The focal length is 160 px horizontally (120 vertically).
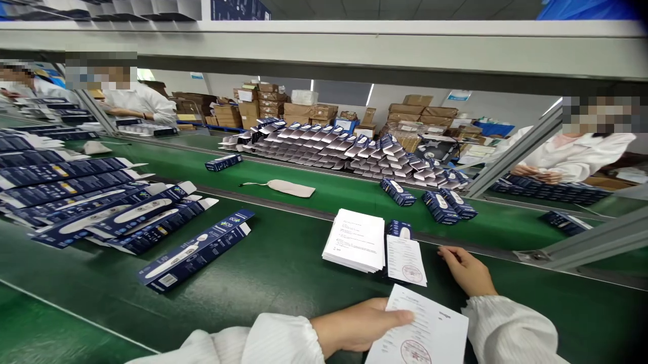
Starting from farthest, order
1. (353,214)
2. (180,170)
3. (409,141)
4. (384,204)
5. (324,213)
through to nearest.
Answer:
(409,141) → (180,170) → (384,204) → (324,213) → (353,214)

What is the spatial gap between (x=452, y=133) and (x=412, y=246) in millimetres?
4390

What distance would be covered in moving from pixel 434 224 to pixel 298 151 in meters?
0.714

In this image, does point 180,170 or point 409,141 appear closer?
point 180,170

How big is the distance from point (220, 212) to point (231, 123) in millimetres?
4630

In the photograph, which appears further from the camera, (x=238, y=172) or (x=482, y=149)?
(x=482, y=149)

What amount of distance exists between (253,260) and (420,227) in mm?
477

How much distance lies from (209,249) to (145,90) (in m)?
1.994

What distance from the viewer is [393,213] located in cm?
54.3

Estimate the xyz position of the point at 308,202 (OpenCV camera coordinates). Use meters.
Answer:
(-0.040, 0.090, 0.549)

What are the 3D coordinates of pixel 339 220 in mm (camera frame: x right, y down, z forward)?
(43, 112, 362)

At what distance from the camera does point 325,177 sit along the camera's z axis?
72.1 cm

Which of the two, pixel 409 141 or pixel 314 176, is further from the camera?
pixel 409 141

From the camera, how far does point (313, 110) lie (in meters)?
2.996

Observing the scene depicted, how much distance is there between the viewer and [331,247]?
294 mm

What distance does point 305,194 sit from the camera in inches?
22.36

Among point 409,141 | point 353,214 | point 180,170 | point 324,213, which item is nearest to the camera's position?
point 353,214

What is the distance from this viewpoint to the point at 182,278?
0.959ft

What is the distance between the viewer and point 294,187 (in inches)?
22.70

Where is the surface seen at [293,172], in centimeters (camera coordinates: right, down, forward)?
(-12.7, -6.8, 75.2)

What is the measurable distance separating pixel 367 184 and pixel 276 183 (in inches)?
15.01

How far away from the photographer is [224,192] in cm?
53.9

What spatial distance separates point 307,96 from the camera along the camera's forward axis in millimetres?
3001
